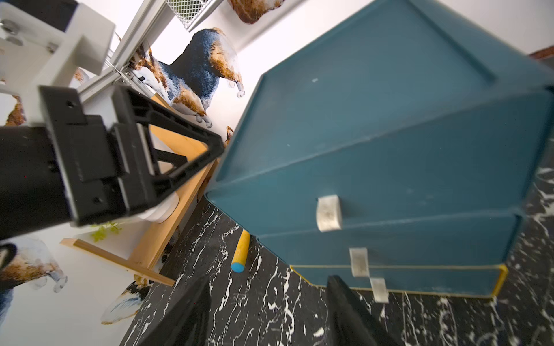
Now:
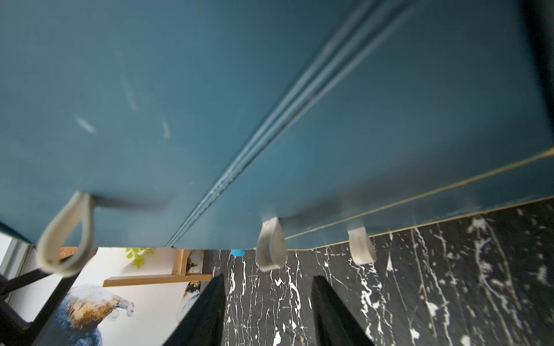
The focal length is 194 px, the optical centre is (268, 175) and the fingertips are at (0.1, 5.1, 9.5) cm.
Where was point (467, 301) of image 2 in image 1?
[431, 345]
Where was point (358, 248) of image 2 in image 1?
[379, 290]
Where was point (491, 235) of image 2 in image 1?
[449, 309]
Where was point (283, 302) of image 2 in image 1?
[273, 325]
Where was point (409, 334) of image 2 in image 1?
out of view
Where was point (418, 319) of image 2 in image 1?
out of view
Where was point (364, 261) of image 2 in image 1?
[382, 300]
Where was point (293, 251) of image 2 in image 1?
[297, 283]
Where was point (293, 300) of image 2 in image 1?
[285, 325]
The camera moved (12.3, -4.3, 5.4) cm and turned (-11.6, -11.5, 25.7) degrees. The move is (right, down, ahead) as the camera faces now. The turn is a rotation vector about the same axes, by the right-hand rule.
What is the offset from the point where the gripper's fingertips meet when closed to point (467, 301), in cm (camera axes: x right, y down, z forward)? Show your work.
In image 1: (431, 345)
Lens distortion: small, but non-square pixels can throw off triangulation
Depth by eye ≈ 11.6 cm
Right of the camera ≈ 11.9 cm
Down from the camera ≈ 7.0 cm
Offset = (right, down, depth) - fingertips = (11.9, 7.0, 11.6) - (0.1, 5.1, 9.5) = (11.8, 1.9, 2.1) cm
Is that point where the fingertips would close? no
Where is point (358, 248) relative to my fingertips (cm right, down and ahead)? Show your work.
In image 1: (379, 290)
Lens distortion: small
With the camera's turn undone = (379, 290) rotated by (11.6, 11.5, -25.7) degrees = (463, 186)
Disparity in x = 463 - 358 = 105 px
Pixels from centre = 463 - 268 = 195 px
Depth = (focal length * move right - pixels from centre * move ahead) / disparity = (194 * 12.3 - 195 * 5.4) / 105 = (2386.2 - 1053) / 105 = 1333.2 / 105 = 12.7 cm
Right of the camera ≈ 5.9 cm
Down from the camera ≈ 4.5 cm
Offset = (right, down, depth) - fingertips = (5.9, 4.5, 12.7) - (0.1, 5.1, 9.5) = (5.8, -0.6, 3.2) cm
Is that point where the fingertips would close? no
